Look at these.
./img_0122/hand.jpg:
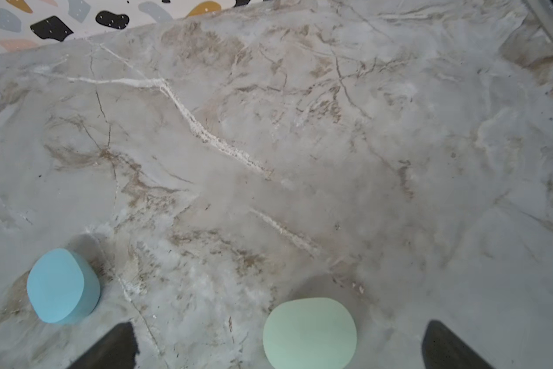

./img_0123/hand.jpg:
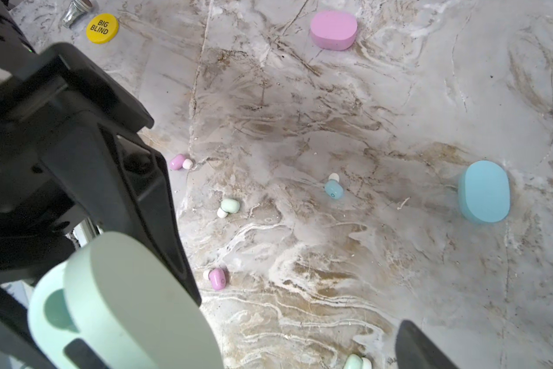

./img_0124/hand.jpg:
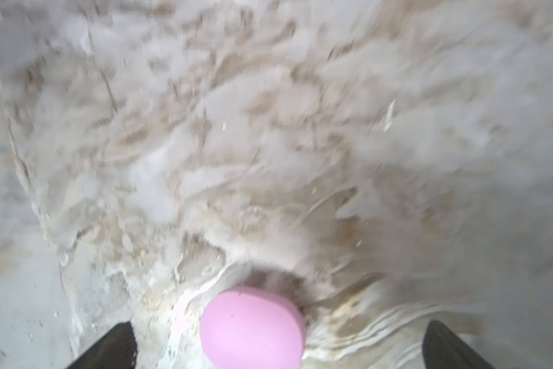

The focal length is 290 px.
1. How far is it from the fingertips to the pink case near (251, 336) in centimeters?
8.1
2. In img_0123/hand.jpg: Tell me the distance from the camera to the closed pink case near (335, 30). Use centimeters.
36.9
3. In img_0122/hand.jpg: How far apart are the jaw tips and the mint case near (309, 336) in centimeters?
10.2
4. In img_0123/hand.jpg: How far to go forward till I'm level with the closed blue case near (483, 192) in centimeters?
19.1
